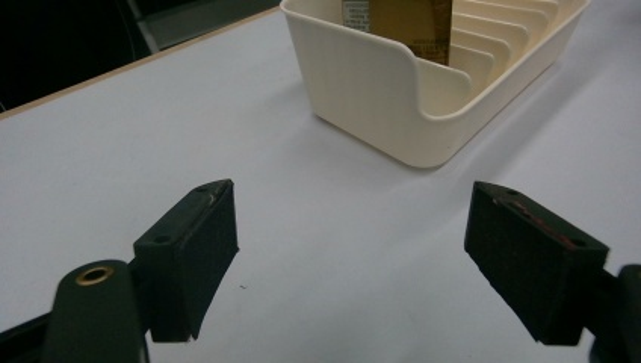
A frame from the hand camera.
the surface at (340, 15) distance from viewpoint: 26 cm
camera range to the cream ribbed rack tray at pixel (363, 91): 21 cm
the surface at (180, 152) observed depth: 28 cm
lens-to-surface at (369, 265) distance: 18 cm
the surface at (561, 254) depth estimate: 7 cm
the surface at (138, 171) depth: 26 cm
